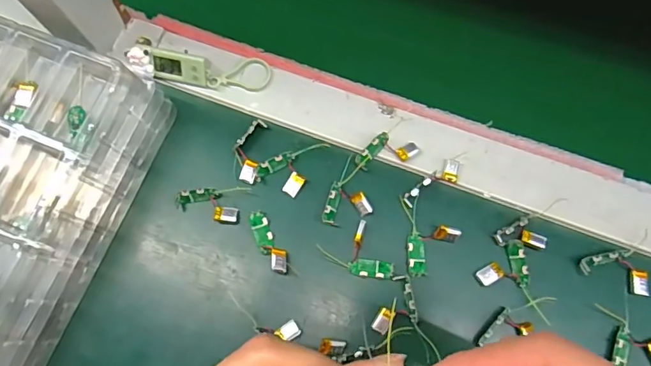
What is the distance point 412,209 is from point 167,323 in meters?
0.172

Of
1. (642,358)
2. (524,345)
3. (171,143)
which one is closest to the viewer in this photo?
(524,345)

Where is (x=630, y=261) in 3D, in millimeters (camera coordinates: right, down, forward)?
(185, 47, 298)

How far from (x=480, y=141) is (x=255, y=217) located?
160 mm

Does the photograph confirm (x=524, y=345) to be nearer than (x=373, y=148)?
Yes

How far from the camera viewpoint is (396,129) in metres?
0.336

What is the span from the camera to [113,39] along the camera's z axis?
36.9cm

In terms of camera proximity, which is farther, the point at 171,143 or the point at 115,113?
the point at 171,143

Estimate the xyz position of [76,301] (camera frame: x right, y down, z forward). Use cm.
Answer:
(-16.1, 7.7, 31.9)

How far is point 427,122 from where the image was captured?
34.0 centimetres

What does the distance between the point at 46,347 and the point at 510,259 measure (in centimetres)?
29.5

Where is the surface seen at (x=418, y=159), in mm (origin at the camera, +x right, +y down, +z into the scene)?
(63, -16, 332)

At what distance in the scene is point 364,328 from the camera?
0.981ft

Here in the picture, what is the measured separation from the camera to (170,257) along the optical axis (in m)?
0.322

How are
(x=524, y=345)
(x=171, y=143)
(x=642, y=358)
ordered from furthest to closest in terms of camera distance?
(x=171, y=143) > (x=642, y=358) > (x=524, y=345)

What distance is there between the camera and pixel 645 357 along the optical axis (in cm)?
28.8

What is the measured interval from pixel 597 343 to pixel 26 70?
397 mm

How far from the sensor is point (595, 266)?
0.305 metres

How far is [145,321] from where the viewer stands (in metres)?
0.313

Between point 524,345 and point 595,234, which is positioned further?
point 595,234

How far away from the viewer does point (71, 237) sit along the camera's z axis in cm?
29.4

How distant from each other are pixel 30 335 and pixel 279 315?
0.477ft

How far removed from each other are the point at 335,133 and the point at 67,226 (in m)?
0.177
